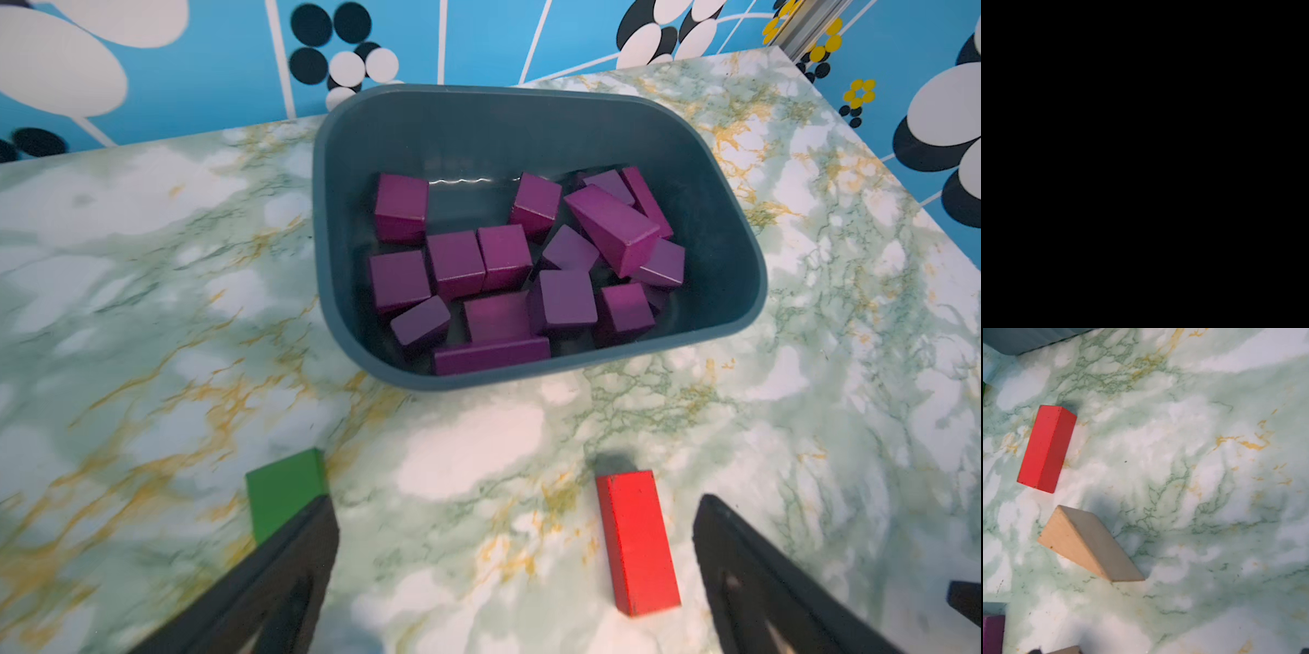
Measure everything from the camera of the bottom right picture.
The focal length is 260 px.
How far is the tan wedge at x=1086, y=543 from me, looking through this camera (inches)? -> Looks like 5.4 in.
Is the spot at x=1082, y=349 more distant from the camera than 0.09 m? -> Yes
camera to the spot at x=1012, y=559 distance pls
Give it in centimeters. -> Its depth is about 21.4 cm.
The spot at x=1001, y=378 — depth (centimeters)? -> 29.8 cm or so.
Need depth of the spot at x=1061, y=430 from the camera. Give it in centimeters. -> The depth is 20.5 cm.
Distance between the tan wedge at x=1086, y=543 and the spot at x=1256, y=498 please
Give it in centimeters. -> Best guess: 8.7 cm.
